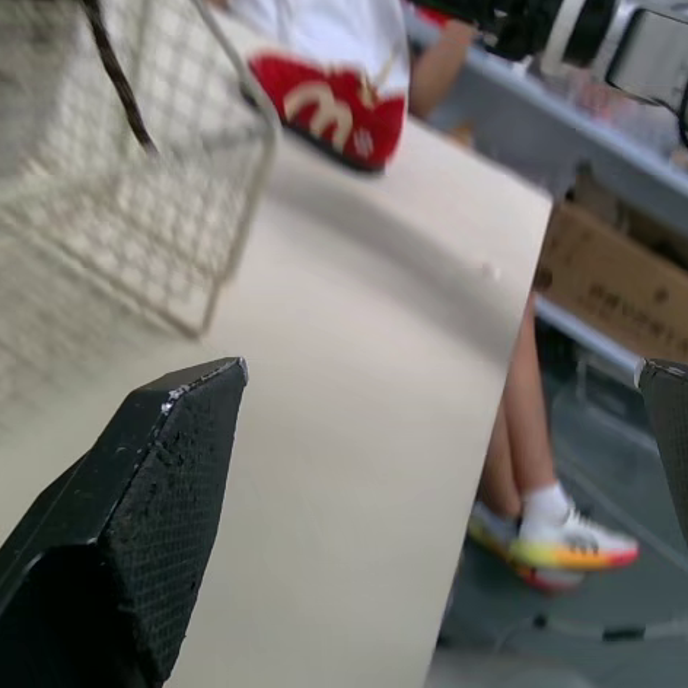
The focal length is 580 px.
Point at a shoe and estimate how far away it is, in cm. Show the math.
Location: (575, 545)
Opposite edges: (574, 509), (574, 570)
Size in pixels = 570 - 509 = 61 px
Real size ≈ 10.8 cm
Distance = focal length * real size / size in pixels = 580 * 10.8 / 61 = 102.7 cm
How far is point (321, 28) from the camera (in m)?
0.907
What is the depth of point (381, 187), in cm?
49.7
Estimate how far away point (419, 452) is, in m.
0.285
